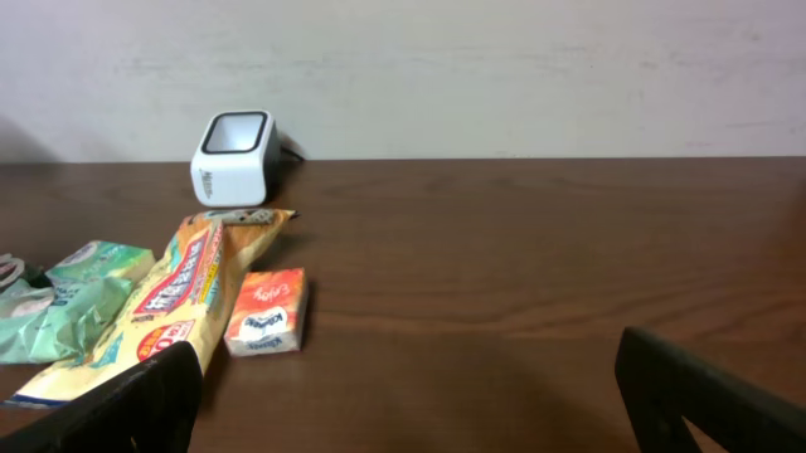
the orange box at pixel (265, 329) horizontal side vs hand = Left
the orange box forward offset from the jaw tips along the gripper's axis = 6.4 inches
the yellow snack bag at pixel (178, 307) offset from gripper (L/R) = Left 6.4 inches
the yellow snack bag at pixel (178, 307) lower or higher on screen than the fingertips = Higher
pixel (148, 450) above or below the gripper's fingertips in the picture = Below
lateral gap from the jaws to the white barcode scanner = Left 7.7 inches
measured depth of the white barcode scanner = 18.9 inches
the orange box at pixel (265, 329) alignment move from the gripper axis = Left 3.8 inches, down 4.7 inches
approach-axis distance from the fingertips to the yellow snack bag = 6.8 inches
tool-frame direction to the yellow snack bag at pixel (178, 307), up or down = Down
